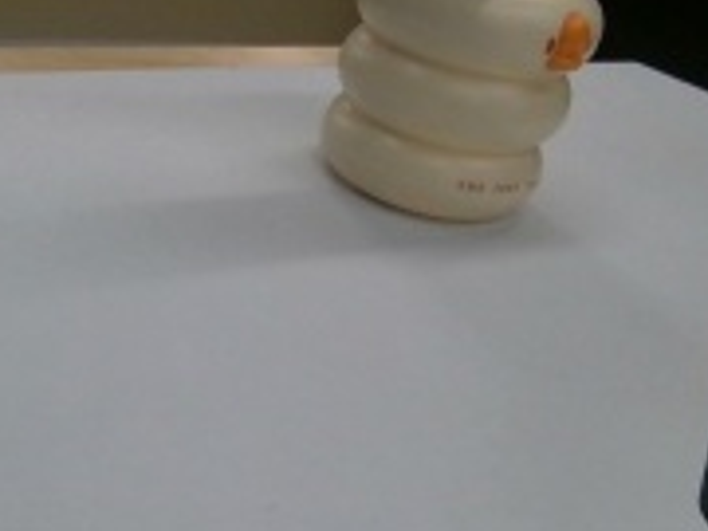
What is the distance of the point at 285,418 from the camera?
251 mm

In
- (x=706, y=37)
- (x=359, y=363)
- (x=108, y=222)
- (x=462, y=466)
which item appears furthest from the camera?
(x=706, y=37)

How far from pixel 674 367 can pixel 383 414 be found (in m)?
0.13

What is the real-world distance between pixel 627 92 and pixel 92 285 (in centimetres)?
49.4

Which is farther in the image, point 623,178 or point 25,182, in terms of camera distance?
point 623,178

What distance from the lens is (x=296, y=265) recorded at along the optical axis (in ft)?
1.10

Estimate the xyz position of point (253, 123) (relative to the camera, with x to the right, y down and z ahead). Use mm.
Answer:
(-54, -74, 453)

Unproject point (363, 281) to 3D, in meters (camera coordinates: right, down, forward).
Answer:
(0.003, 0.006, 0.336)

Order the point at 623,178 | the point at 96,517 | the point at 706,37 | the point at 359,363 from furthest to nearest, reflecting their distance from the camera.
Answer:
the point at 706,37, the point at 623,178, the point at 359,363, the point at 96,517

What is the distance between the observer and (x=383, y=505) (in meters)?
0.23

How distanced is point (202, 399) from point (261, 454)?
1.05 inches

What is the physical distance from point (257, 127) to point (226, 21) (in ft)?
4.83

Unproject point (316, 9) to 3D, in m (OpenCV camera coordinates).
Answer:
(-0.091, -0.563, 1.955)

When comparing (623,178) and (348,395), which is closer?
(348,395)

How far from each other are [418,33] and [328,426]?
0.588 ft

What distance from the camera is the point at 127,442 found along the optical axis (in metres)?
0.22

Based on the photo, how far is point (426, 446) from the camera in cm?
25.9

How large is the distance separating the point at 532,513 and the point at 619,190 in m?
0.28

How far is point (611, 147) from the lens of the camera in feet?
1.81

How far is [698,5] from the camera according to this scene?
1.46 meters

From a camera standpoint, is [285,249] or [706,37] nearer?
[285,249]

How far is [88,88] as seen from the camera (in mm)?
444

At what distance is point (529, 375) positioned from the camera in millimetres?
309
